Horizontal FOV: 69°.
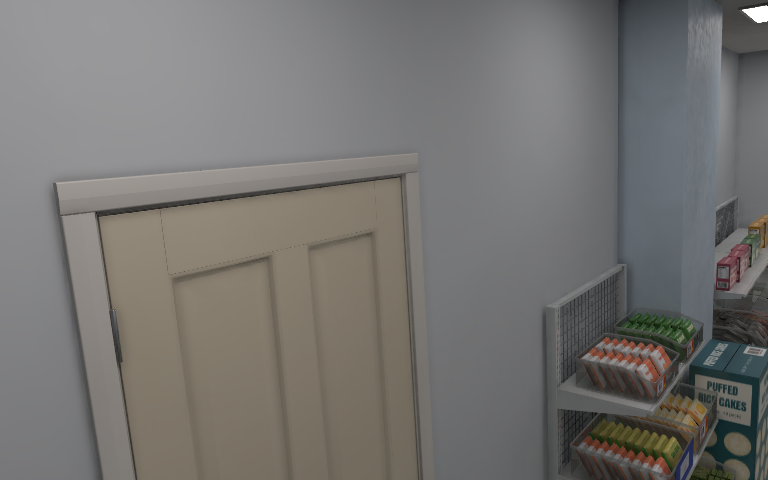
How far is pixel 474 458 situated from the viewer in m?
1.866

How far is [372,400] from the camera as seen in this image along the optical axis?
1459 mm

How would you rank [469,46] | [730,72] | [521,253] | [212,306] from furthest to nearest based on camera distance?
[730,72] > [521,253] > [469,46] > [212,306]

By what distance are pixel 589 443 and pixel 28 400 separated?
2.093 metres

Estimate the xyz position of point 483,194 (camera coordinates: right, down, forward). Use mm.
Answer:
(321, -147, 1813)

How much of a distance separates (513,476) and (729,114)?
4.258 metres

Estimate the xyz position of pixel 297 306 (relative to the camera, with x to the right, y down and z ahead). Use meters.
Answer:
(-0.191, 0.147, 1.240)

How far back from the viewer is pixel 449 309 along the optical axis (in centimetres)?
170.0

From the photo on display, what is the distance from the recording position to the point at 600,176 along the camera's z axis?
260.3 centimetres

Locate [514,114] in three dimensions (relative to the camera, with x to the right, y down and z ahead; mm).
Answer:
(450, -433, 1940)

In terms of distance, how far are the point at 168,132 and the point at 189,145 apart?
45mm

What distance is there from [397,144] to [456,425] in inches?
35.68

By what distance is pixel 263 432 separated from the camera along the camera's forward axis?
1192 mm

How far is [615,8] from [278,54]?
2081mm

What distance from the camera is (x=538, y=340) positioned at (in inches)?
86.32

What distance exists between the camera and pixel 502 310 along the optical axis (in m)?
1.955

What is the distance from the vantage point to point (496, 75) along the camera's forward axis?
1.832 m

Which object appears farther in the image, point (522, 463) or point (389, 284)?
point (522, 463)

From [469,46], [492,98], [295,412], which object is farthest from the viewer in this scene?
[492,98]

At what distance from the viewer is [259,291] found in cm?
116.6

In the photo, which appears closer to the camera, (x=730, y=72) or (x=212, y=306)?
(x=212, y=306)

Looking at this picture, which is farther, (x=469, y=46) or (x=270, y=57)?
(x=469, y=46)

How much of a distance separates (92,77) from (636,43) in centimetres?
248.3
